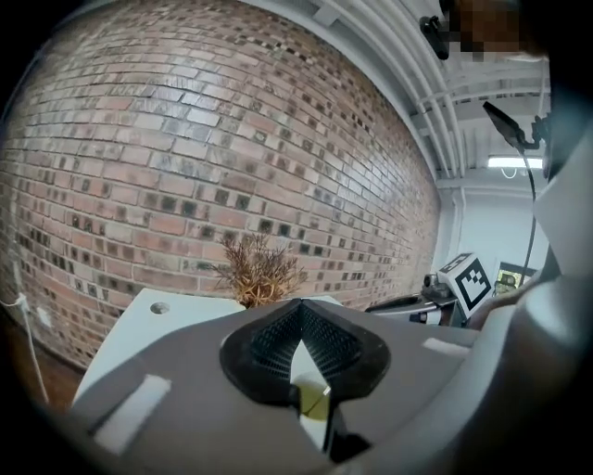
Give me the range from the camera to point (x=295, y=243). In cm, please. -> about 56.2 centimetres
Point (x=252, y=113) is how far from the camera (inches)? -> about 15.6 inches
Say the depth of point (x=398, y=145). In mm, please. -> about 927 millimetres
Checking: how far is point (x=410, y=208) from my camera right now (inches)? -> about 44.8 inches
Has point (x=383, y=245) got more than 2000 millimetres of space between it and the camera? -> no
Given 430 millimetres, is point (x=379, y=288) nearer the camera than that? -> no
